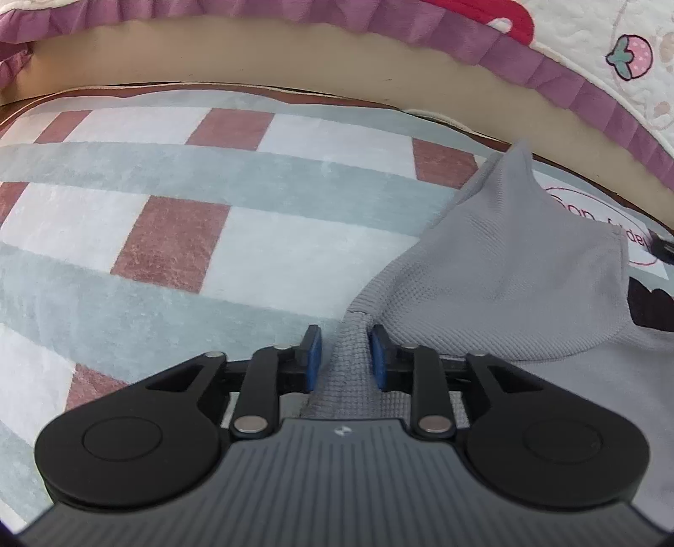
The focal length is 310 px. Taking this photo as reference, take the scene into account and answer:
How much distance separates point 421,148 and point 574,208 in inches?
7.82

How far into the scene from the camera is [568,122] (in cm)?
26.9

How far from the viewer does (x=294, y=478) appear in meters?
0.05

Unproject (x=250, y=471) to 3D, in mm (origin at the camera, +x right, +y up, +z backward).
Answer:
(-16, -39, -48)

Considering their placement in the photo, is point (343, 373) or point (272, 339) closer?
point (343, 373)

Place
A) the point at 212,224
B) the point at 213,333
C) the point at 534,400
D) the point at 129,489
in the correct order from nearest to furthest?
the point at 129,489 → the point at 534,400 → the point at 213,333 → the point at 212,224

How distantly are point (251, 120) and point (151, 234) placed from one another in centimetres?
15.1

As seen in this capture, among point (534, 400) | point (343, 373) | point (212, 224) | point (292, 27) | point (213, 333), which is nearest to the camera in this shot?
point (534, 400)

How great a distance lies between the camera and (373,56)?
270 millimetres

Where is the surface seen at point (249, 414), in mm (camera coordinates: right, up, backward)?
(-20, -35, -65)

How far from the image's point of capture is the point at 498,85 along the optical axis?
264 millimetres

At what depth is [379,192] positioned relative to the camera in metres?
0.24

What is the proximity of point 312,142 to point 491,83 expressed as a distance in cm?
20.4

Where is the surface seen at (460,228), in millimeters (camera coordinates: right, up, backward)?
(86, 24, -206)

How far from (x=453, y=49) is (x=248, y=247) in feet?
0.88

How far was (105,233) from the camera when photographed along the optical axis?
0.625ft

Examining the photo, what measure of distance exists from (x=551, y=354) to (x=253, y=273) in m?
0.20

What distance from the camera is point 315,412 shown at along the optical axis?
13.7 centimetres

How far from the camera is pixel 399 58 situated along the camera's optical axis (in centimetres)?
26.7

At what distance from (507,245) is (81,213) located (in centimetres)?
33.9

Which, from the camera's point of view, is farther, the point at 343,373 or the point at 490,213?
the point at 490,213

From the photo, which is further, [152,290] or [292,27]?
[292,27]

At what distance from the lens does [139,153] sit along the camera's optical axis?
0.778 feet
